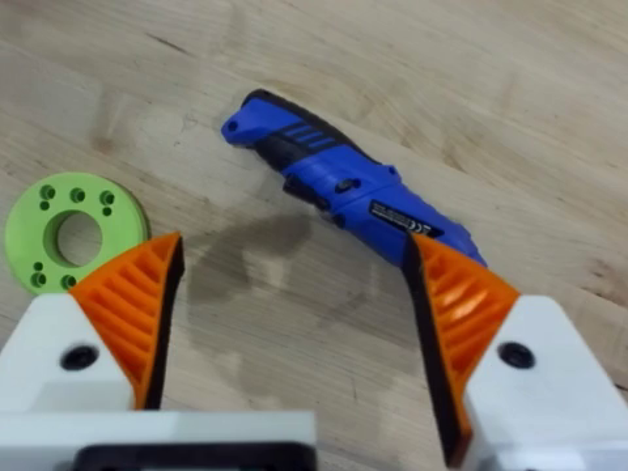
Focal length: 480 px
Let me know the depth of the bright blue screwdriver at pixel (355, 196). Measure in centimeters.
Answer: 31cm
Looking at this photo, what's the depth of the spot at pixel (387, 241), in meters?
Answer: 0.31m
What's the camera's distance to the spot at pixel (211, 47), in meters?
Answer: 0.33m
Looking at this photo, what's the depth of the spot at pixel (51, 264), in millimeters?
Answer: 301mm
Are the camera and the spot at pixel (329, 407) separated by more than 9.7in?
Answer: yes
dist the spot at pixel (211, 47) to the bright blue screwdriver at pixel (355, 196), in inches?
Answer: 6in
